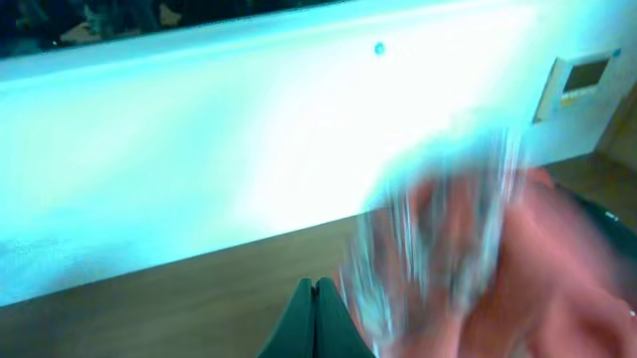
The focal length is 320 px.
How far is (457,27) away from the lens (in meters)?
0.49

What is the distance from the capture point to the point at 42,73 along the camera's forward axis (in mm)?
393

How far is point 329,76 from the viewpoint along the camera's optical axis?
0.48m

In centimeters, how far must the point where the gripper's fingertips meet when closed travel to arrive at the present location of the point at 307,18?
43.6

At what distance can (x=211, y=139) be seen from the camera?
497 mm

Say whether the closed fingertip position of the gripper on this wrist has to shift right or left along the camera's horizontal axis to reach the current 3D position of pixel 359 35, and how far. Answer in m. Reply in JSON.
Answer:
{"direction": "right", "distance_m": 0.059}

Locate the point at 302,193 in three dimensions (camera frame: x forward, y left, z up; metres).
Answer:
(0.608, 0.032, -0.025)

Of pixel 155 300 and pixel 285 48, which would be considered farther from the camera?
pixel 155 300

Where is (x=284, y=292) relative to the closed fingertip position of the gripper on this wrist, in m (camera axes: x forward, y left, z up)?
(0.455, 0.059, -0.159)

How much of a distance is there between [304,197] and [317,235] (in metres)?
0.09

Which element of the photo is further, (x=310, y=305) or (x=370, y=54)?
(x=370, y=54)

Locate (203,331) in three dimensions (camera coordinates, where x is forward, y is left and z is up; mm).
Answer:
(510, 184, -241)

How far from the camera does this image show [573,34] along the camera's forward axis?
0.55 meters

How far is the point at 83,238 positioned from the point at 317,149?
0.42 meters

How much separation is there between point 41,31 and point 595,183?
3.375 ft

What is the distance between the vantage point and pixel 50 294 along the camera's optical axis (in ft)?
1.95

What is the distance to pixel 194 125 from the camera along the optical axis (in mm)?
476

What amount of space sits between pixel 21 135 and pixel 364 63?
48.2 centimetres

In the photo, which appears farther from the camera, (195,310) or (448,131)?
(448,131)

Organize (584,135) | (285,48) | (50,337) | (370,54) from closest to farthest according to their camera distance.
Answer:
(285,48) < (370,54) < (50,337) < (584,135)

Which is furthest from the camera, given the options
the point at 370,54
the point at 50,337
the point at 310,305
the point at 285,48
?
the point at 50,337

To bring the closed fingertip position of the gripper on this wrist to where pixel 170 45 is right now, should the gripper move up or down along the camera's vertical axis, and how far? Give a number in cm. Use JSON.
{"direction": "up", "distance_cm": 21.0}

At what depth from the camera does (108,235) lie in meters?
0.55

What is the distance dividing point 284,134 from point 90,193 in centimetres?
31.4

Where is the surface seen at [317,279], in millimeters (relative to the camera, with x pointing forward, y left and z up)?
(566, 4, -175)

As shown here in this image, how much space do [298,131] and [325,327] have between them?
0.48 metres

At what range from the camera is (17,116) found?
410 millimetres
